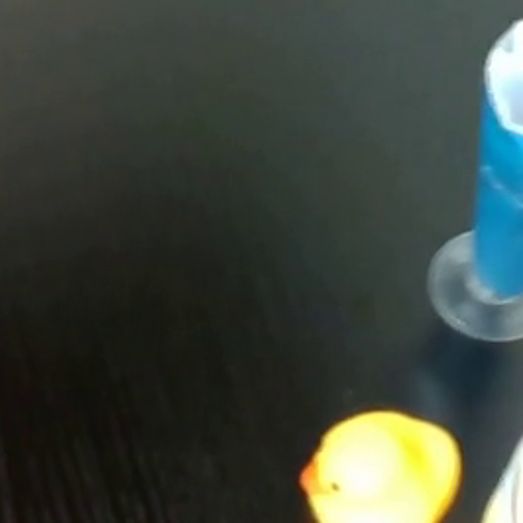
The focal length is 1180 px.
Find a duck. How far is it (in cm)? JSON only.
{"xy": [380, 482], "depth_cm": 39.5}
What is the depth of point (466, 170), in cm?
51.2
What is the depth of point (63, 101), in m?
0.501
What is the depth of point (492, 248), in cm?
42.9
